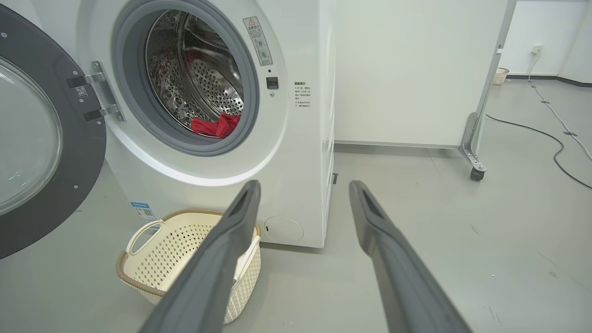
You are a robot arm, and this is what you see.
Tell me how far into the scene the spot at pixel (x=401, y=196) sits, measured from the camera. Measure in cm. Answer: 79.9
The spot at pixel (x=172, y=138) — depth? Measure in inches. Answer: 20.3
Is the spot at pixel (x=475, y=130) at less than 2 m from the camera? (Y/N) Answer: Y
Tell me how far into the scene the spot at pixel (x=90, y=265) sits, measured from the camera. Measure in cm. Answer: 61.7
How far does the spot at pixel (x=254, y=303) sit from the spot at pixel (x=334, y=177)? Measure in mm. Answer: 543
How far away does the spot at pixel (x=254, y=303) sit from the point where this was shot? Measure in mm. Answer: 502
